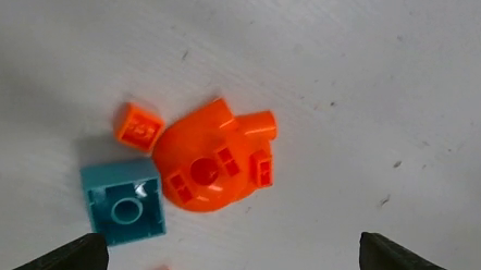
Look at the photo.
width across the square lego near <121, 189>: 31 millimetres
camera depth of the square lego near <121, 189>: 183 millimetres
